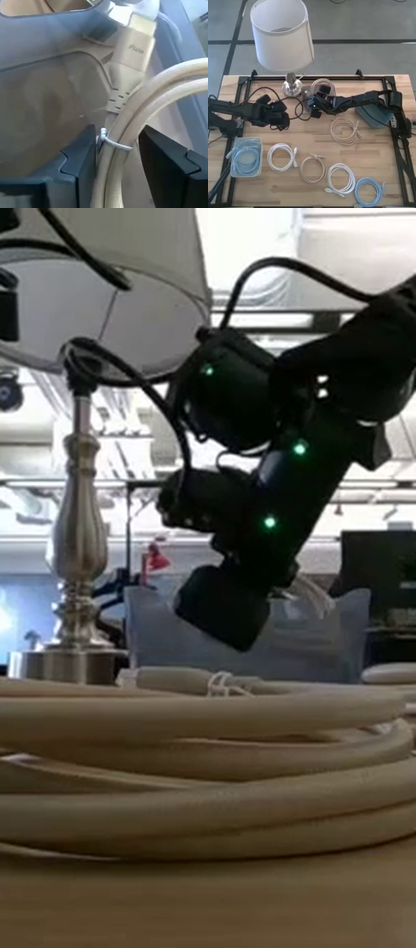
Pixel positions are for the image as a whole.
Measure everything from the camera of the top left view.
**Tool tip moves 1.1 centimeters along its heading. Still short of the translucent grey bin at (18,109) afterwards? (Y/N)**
Y

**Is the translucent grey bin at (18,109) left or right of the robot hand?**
Should be left.

